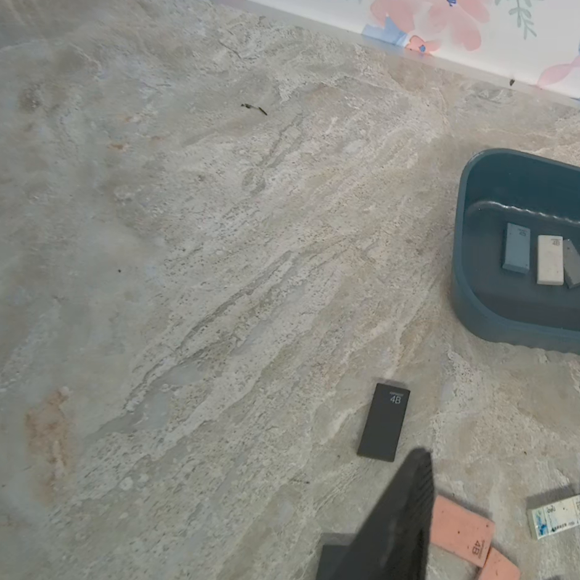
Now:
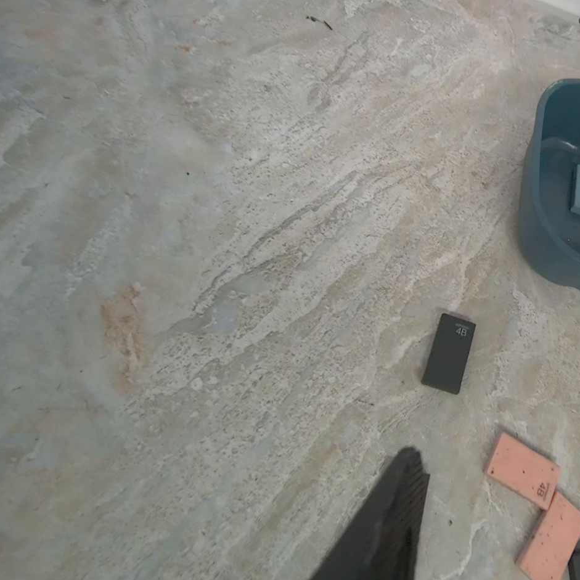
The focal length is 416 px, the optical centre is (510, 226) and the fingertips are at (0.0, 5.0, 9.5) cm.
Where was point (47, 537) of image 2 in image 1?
out of view
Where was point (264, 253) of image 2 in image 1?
[198, 342]
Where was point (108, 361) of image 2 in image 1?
[33, 471]
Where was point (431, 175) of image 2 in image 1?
[366, 247]
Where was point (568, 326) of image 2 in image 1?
[502, 380]
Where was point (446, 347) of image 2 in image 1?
[379, 418]
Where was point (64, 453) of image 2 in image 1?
out of view
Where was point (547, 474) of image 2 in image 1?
[482, 532]
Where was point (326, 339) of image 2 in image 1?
[260, 422]
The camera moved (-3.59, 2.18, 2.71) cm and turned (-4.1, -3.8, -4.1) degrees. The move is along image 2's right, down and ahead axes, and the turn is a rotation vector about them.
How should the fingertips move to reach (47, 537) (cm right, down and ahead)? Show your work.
Match in image 1: out of view, so can't triangulate
Depth by eye ~ 19.0 cm
Right of the camera ~ -21.3 cm
Down from the camera ~ 13.3 cm
From the fingertips = (right, down, depth) - fingertips = (-21.3, 13.3, 19.0) - (0.0, 5.0, 9.5) = (-21.3, 8.3, 9.5) cm
Between the fingers? no
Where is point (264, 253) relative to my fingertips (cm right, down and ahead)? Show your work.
Match in image 1: (198, 342)
Lens distortion: small, but non-square pixels can throw off triangulation
Depth by eye ~ 27.1 cm
Right of the camera ~ -16.0 cm
Down from the camera ~ 1.6 cm
From the fingertips = (right, down, depth) - fingertips = (-16.0, 1.6, 27.1) - (0.0, 5.0, 9.5) = (-16.0, -3.4, 17.6) cm
Between the fingers? no
